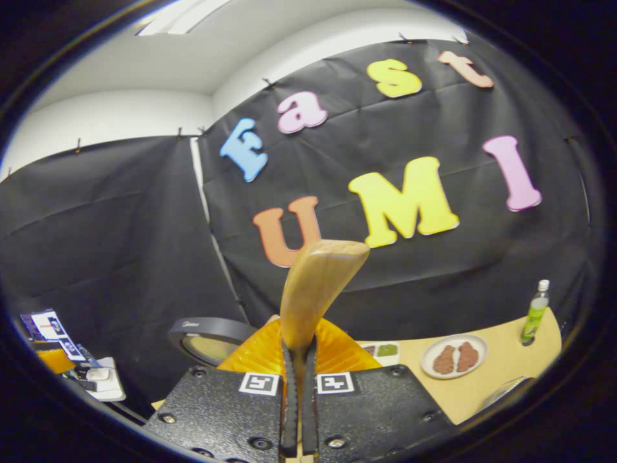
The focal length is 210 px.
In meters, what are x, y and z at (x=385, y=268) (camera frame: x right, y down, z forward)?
(0.282, 0.151, 0.704)

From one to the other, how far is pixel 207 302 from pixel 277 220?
0.682 m

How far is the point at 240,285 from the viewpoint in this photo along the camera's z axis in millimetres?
959

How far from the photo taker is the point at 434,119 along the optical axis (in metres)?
0.545

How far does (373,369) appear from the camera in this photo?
0.064 metres

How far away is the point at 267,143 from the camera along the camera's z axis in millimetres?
881

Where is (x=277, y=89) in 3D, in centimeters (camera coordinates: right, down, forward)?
(-14.2, -84.2, 81.6)

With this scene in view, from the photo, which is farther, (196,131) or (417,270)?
(196,131)

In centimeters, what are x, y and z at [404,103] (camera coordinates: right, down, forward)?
(38.0, -55.7, 58.2)

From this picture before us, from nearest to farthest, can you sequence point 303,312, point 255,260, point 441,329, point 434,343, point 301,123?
point 303,312 → point 434,343 → point 441,329 → point 301,123 → point 255,260

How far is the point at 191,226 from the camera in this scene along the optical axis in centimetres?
98.7

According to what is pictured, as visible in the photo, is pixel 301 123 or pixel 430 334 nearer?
pixel 430 334

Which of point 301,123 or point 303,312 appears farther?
point 301,123

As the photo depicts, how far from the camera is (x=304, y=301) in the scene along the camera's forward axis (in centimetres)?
8.9

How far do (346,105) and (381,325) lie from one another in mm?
1021

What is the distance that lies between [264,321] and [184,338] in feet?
2.401

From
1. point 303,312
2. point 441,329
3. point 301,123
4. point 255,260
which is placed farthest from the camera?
point 255,260

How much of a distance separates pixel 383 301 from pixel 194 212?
3.381 feet

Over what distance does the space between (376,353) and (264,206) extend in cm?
79.9

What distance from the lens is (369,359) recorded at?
0.262 ft

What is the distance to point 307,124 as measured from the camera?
774 millimetres

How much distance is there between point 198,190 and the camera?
99.6 centimetres
